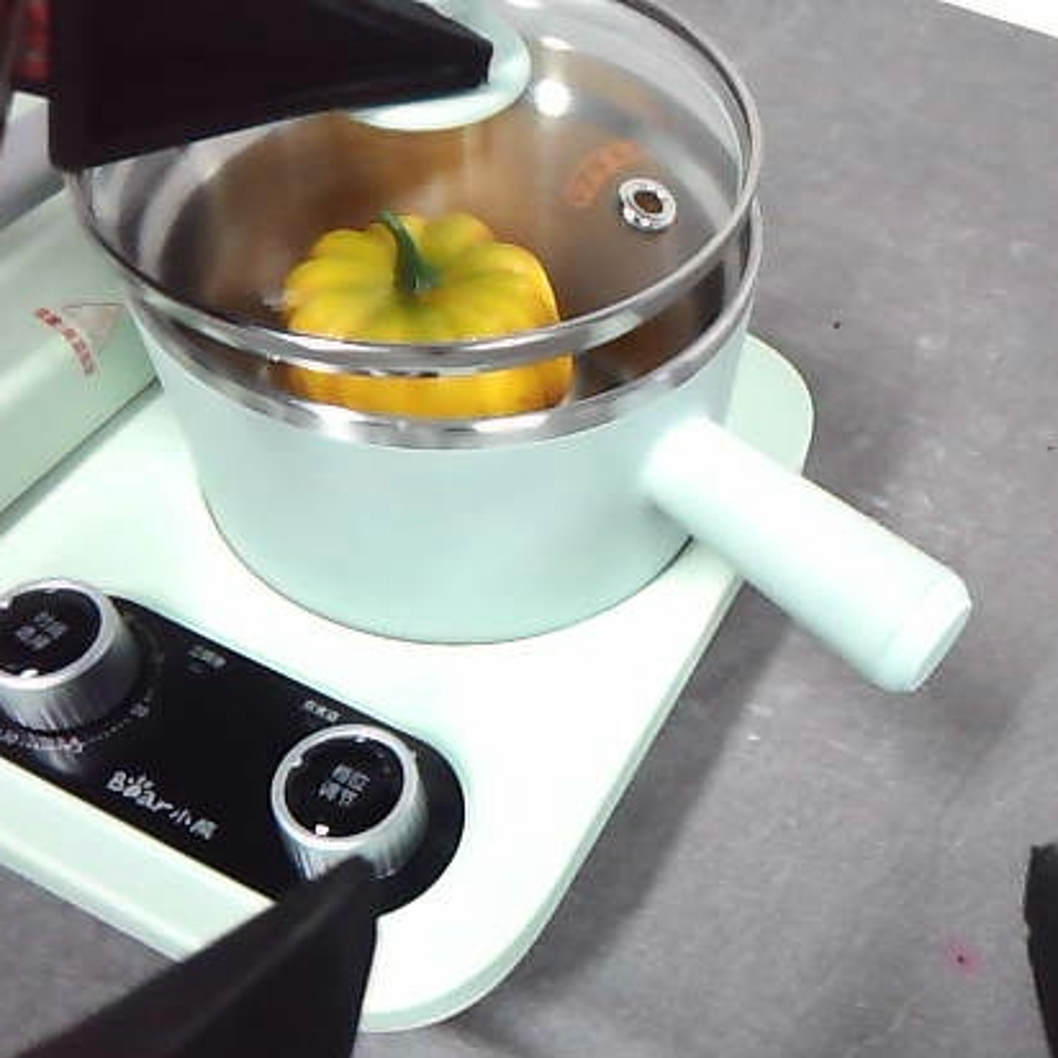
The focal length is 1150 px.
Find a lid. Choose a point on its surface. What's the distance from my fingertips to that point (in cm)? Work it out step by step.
Where the fingertips would meet: at (707, 890), depth ~ 12.3 cm
Lid: at (617, 168), depth ~ 32.4 cm
Ahead = object depth - fingertip depth = 32.4 - 12.3 = 20.1 cm
Right of the fingertips ~ -2.4 cm
Down from the fingertips ~ -15.4 cm
Total distance = sqrt(ahead**2 + right**2 + down**2) = sqrt(20.1**2 + (-2.4)**2 + (-15.4)**2) = 25.4 cm
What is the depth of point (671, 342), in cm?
26.9
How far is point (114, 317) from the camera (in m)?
0.331
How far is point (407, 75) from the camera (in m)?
0.244
